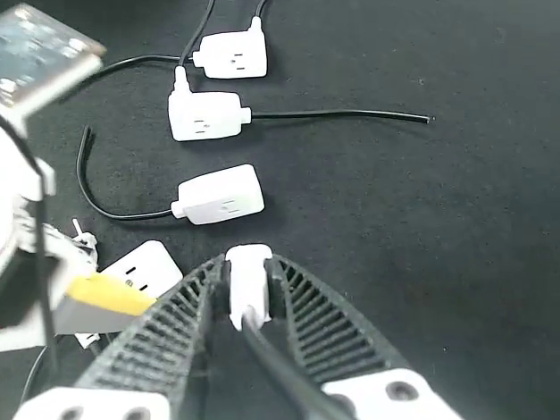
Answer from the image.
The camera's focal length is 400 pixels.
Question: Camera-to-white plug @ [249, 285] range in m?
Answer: That's 0.121 m.

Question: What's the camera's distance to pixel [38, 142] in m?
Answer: About 0.292 m from the camera.

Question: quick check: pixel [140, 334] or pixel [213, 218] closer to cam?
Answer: That's pixel [140, 334].

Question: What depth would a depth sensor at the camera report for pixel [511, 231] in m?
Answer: It's 0.241 m away.

